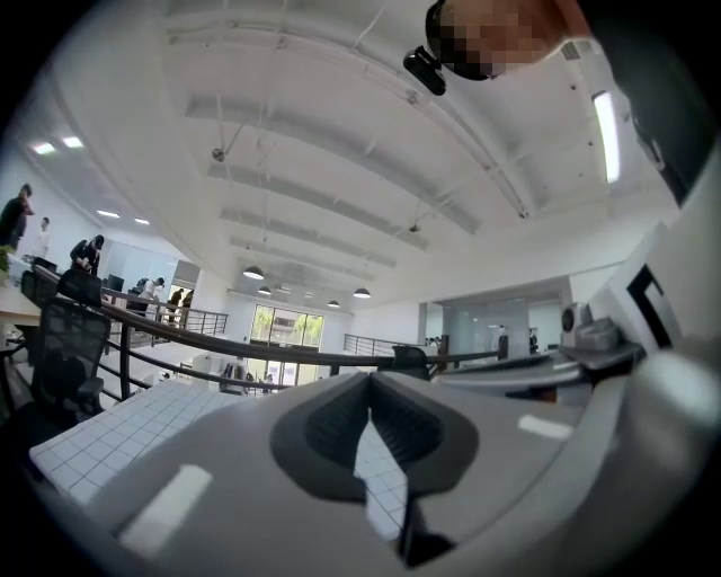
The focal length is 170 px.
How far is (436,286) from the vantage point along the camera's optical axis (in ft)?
14.307

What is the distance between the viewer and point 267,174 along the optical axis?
8.733 ft

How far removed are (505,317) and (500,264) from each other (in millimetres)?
1824

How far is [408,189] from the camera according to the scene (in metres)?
2.600

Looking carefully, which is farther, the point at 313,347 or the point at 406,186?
the point at 313,347

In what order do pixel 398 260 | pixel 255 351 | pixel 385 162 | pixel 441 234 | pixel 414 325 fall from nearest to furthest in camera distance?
pixel 255 351, pixel 385 162, pixel 441 234, pixel 414 325, pixel 398 260

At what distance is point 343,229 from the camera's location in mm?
4410

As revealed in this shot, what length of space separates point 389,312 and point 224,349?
515.4 cm

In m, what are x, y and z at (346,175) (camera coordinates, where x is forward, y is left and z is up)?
(2.731, 0.320, 2.053)

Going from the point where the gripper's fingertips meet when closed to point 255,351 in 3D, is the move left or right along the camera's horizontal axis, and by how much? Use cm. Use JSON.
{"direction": "left", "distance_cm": 62.9}

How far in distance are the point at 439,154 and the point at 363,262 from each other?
4.105 m

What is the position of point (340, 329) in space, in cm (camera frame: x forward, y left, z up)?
(668.0, 93.9, -167.6)

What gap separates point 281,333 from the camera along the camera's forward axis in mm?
6021

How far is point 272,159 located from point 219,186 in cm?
170.3

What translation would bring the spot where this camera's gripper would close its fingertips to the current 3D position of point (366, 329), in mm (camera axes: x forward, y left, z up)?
(6099, -91, -1498)

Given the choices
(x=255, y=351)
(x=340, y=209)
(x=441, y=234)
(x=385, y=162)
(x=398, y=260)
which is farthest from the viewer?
(x=398, y=260)

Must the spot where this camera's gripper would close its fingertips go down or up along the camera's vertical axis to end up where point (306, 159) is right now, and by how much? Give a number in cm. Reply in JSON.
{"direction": "up", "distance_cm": 226.1}

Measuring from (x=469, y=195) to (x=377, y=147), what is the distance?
1856 mm

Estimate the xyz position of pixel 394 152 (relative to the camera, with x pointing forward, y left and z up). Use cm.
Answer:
(212.1, -46.1, 203.5)

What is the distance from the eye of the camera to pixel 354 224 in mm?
4153

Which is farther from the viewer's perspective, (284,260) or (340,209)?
(284,260)

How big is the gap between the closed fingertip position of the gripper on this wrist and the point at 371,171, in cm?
288.9

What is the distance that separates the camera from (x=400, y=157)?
218.1cm

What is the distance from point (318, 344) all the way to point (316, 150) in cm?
622.6

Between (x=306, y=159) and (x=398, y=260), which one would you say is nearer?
(x=306, y=159)

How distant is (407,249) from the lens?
488.5 centimetres

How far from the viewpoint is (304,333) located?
249.30 inches
